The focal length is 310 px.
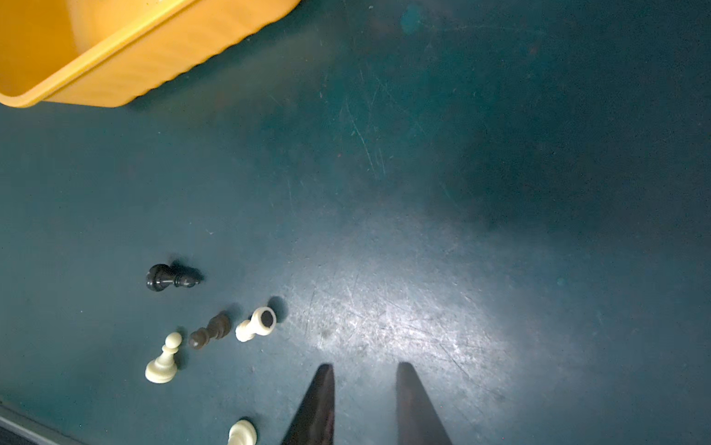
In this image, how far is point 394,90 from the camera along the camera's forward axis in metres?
0.18

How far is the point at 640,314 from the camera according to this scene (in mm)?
155

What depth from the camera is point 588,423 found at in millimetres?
168

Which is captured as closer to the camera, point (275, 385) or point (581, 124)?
point (581, 124)

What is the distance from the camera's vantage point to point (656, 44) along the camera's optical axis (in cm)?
14.1

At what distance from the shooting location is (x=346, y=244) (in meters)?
0.20

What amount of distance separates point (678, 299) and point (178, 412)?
34.9 cm

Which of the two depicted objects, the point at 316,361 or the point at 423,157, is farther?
the point at 316,361

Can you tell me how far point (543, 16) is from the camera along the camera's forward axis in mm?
155

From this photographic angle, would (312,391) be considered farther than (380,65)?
No

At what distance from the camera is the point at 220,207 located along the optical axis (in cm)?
23.5

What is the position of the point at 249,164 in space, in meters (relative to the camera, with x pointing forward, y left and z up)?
(0.223, 0.076, 0.039)

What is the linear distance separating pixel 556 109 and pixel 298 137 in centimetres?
15.0

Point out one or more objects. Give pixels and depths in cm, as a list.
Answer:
- black pawn [169, 277]: 24.2 cm
- cream pawn [162, 359]: 25.2 cm

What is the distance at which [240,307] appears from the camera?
0.781 feet

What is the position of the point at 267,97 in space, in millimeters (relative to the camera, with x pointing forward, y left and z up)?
(213, 62, 82)

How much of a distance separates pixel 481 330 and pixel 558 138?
0.347 ft

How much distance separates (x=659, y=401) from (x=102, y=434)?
437 millimetres
